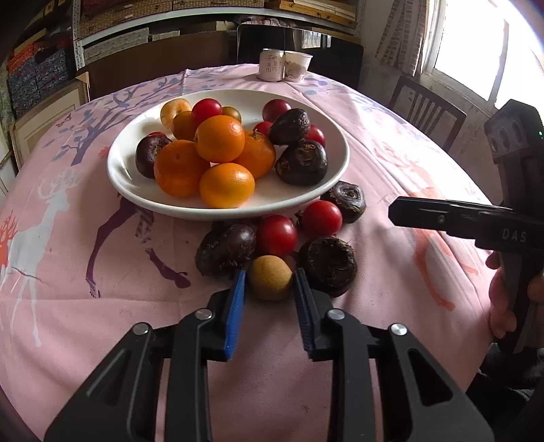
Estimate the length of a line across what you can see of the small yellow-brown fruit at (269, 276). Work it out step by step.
Physical span ≈ 2.6 cm
Edges: (269, 255), (269, 300)
Span in pixels = 300 - 255 = 45 px
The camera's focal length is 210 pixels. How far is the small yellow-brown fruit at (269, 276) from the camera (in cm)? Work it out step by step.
Distance = focal length · physical span / span in pixels = 210 · 2.6 / 45 = 12.1 cm
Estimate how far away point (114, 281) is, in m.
0.12
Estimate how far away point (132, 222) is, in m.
0.15
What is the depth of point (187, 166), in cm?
14.0
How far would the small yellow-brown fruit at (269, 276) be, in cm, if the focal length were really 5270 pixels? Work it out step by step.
Distance = focal length · physical span / span in pixels = 5270 · 2.6 / 45 = 304.5 cm
